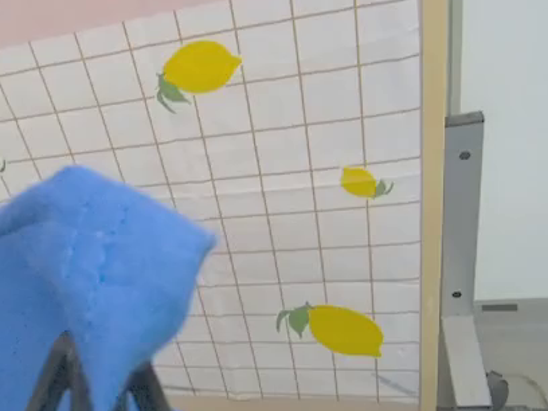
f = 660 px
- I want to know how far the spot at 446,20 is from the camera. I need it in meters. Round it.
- ~0.62 m
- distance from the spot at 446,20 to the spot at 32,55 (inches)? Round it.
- ~15 in
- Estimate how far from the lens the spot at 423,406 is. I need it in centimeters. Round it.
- ~90 cm
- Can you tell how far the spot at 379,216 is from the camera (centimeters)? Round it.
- ~73 cm
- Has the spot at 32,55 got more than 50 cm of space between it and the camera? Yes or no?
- yes
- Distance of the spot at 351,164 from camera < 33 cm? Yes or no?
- no
